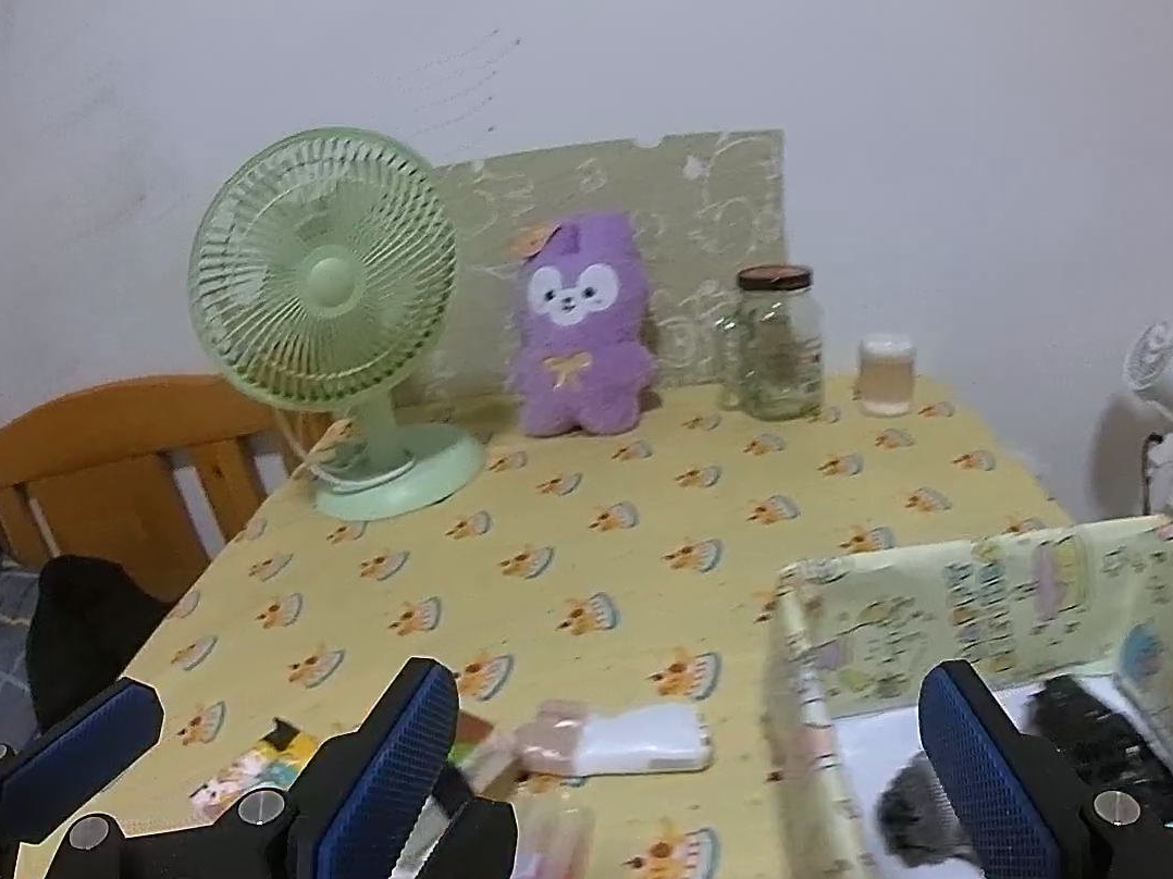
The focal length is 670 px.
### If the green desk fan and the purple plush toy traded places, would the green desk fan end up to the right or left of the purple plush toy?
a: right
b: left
a

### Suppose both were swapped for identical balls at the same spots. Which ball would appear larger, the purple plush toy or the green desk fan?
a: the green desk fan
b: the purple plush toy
a

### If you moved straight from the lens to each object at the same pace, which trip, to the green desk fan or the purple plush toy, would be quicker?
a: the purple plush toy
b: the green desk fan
b

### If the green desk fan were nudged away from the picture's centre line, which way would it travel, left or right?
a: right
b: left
b

